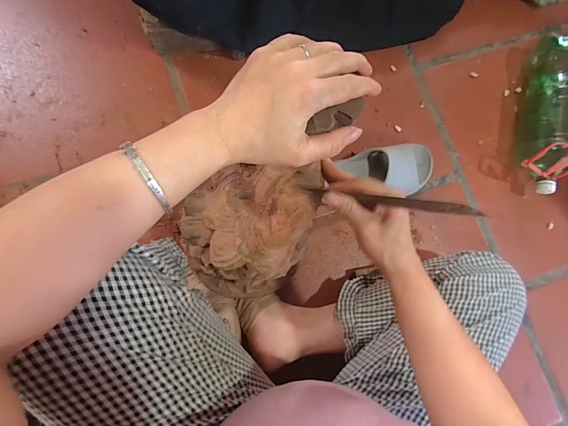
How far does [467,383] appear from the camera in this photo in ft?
1.047

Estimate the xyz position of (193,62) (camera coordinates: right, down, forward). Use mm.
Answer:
(-194, -323, 712)

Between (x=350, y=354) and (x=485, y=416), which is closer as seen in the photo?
(x=485, y=416)

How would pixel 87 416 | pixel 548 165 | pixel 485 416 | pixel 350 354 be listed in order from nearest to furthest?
1. pixel 87 416
2. pixel 485 416
3. pixel 350 354
4. pixel 548 165

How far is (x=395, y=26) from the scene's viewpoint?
0.706m

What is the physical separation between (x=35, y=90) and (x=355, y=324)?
0.779 metres

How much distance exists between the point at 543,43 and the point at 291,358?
0.820m

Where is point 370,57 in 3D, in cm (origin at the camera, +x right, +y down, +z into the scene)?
(19.2, -34.9, 74.2)

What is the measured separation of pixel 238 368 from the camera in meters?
0.379

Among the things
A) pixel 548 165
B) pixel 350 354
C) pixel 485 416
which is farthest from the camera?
pixel 548 165

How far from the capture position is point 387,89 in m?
0.728

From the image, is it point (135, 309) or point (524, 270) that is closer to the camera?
point (135, 309)

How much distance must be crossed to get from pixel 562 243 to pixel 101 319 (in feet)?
2.801

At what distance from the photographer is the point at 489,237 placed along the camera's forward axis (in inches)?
27.03

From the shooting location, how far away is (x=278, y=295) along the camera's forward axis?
60.9 centimetres

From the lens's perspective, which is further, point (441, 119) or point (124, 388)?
point (441, 119)

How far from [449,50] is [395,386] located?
715mm

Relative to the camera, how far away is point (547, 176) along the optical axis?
2.057 ft

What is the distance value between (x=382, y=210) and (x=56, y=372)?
1.020 ft

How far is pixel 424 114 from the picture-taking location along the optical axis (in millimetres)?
724

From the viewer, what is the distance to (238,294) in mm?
573

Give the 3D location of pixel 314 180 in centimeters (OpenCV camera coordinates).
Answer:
(3.4, -3.6, 36.8)

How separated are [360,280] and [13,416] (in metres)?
0.519
